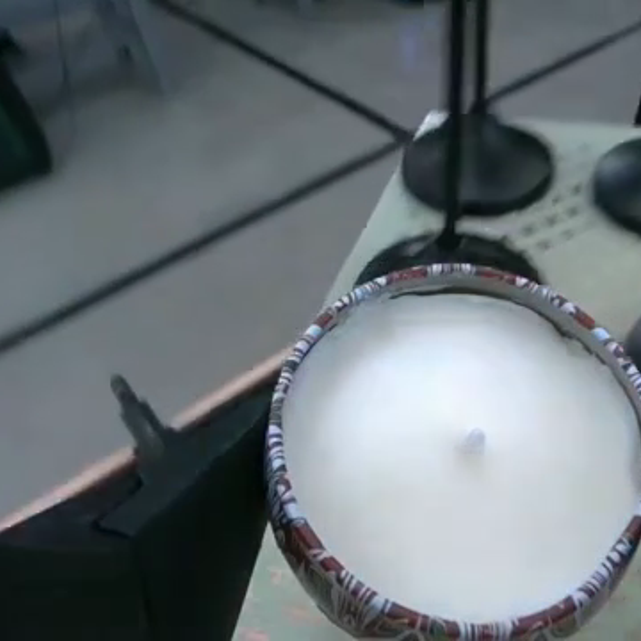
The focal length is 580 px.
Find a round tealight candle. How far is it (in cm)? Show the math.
Position in the image: (463, 454)
Endpoints: (312, 350), (603, 556)
Size in pixels = sqrt((603 - 312)^2 + (556 - 350)^2) = 357 px
Actual size: about 5.7 cm
Distance = focal length * actual size / size in pixels = 580 * 5.7 / 357 = 9.3 cm
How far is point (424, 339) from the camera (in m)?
0.105
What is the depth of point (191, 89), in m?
2.691
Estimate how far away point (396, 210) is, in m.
0.252
